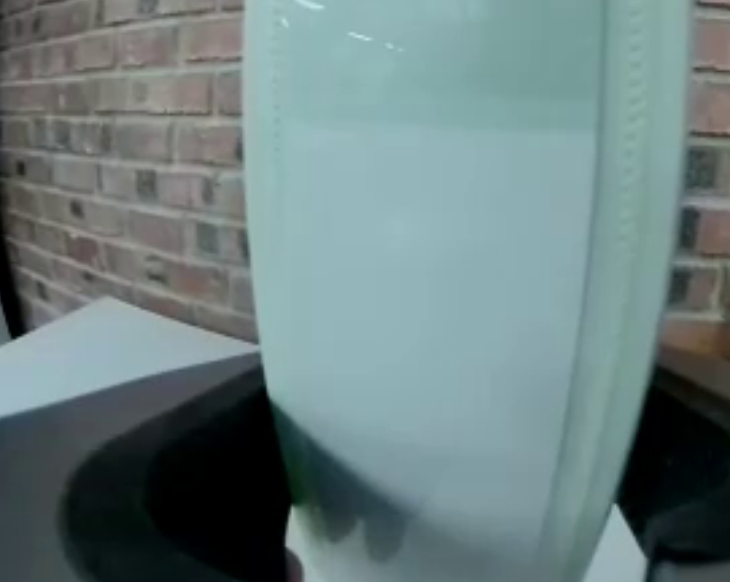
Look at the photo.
farther from camera: the surface at (408, 203) or the surface at (95, 52)?
(1) the surface at (408, 203)
(2) the surface at (95, 52)
2
If I'm looking through this camera, how far away is the surface at (593, 60)?
(1) 2.1 centimetres
(2) 3.3 centimetres
(3) 1.3 centimetres
(4) 5.2 centimetres
2
I'm trying to tell which is farther from the camera, the surface at (208, 284) or the surface at (281, 319).
(1) the surface at (281, 319)
(2) the surface at (208, 284)
2
Check which of the surface at (117, 44) and the surface at (327, 79) is farther from the camera.
(1) the surface at (117, 44)
(2) the surface at (327, 79)
1
Judging from the image, how far is the surface at (593, 60) from the surface at (281, 319)?
(1) 3.0 centimetres
(2) 5.6 centimetres
2
Give an estimate of the distance between the surface at (327, 79) and the surface at (117, 44).
(1) 14.7 centimetres
(2) 29.7 centimetres
(3) 59.9 centimetres
3
